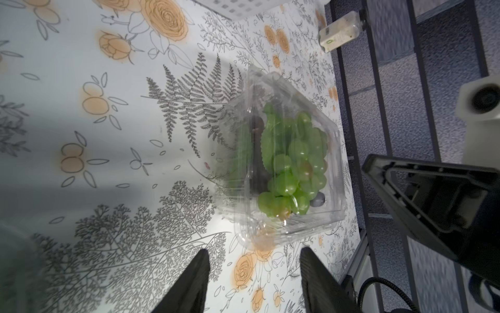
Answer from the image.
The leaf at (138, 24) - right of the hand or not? No
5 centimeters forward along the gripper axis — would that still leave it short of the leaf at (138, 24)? Yes
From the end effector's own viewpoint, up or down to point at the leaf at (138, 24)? Up
